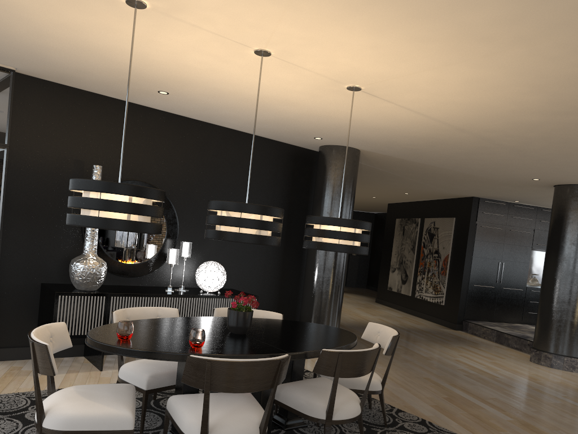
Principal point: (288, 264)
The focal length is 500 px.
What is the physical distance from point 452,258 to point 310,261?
5057mm

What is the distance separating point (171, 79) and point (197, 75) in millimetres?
346

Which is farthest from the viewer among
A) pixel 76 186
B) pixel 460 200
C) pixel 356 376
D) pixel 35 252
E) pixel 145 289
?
pixel 460 200

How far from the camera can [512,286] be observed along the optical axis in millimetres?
10444

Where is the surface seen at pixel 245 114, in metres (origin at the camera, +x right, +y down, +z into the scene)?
(-0.47, -1.60, 5.32)

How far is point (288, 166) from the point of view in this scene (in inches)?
263

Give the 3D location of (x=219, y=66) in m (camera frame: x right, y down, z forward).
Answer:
(-0.54, -1.53, 3.84)

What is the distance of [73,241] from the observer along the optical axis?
511cm

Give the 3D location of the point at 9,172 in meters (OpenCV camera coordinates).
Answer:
(-2.63, -0.87, 4.69)

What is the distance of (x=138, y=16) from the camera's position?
3.07m

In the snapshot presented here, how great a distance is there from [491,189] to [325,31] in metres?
6.72

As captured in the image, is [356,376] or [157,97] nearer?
[356,376]

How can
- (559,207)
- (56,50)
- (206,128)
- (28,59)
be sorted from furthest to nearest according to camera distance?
(559,207), (206,128), (28,59), (56,50)

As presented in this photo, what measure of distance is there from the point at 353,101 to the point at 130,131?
2593mm

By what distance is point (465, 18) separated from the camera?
263cm

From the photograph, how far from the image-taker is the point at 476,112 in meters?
4.30

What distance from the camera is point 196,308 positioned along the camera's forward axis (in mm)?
5384

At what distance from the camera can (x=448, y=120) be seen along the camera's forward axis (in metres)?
4.65

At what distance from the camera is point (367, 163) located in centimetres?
749

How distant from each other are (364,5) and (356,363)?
2113 mm

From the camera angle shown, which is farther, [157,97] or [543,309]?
[543,309]

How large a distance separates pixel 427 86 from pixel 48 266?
3908mm

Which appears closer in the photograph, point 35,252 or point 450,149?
point 35,252
